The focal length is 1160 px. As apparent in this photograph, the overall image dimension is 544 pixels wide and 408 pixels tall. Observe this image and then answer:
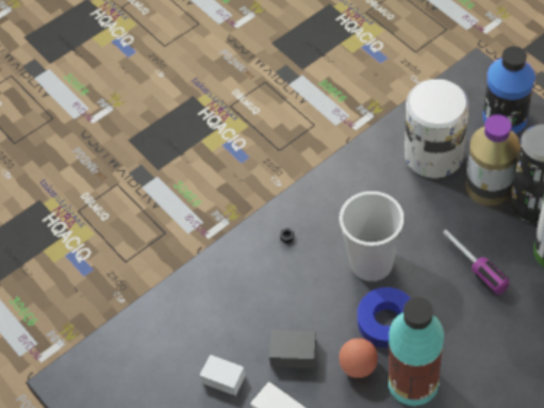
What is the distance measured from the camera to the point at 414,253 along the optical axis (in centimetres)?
137.4

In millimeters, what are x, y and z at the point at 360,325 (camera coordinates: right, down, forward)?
(100, 138, 1305)

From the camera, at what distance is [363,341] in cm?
127.1

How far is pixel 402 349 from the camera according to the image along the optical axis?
117.1 centimetres

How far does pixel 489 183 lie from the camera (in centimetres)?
136.5

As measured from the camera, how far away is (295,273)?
53.98 inches

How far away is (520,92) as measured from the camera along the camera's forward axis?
139.2cm

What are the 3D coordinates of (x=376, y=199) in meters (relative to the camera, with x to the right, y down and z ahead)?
(0.119, -0.005, 1.315)

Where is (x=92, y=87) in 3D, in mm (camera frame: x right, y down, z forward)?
(-368, -239, 2402)

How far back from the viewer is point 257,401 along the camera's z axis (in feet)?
4.142

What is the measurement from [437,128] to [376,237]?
148 millimetres

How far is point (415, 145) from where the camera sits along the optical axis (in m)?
1.391

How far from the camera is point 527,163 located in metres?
1.295
